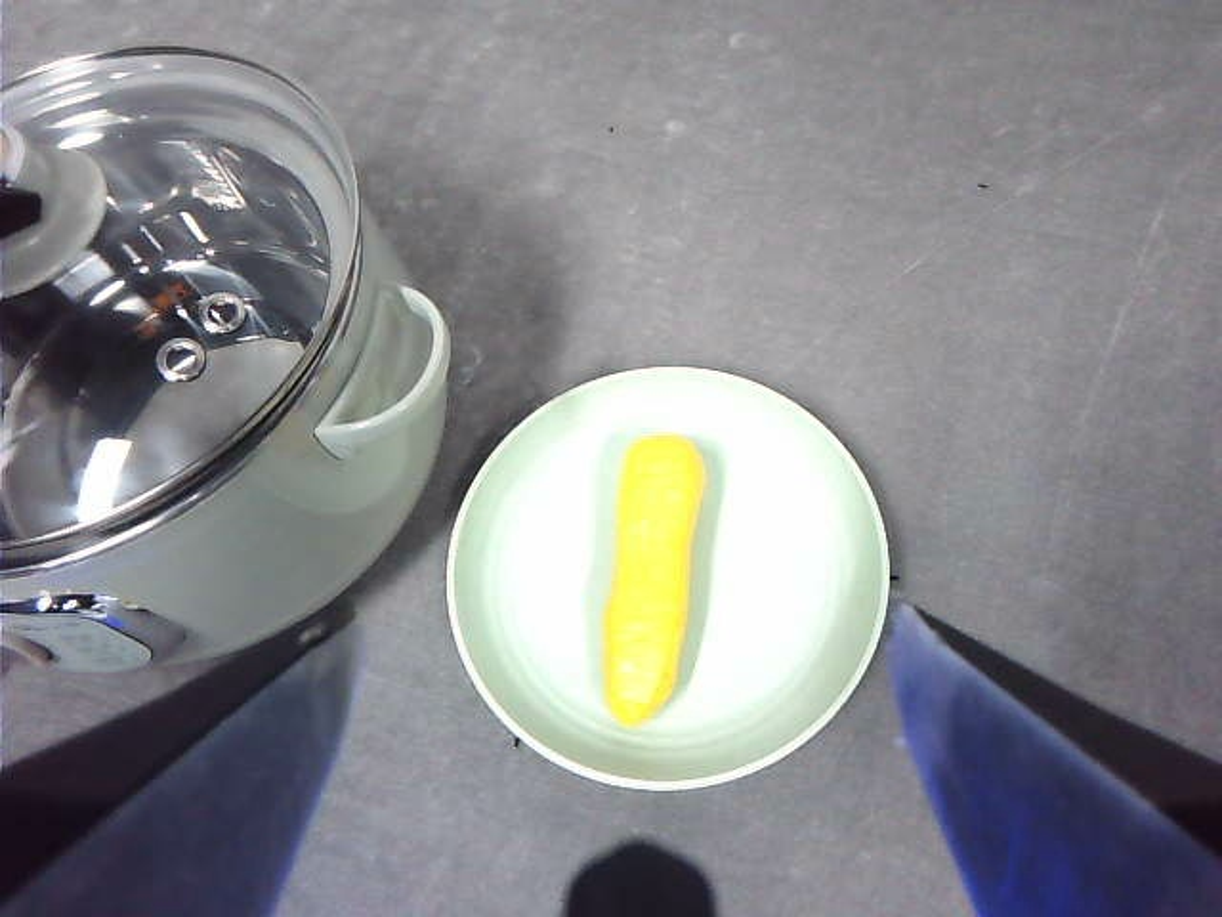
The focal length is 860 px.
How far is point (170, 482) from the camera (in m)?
0.301
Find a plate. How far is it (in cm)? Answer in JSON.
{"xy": [791, 577], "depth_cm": 39.9}
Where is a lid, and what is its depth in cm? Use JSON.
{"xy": [180, 186], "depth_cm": 41.8}
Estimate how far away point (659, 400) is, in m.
0.436
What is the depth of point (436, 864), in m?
0.366
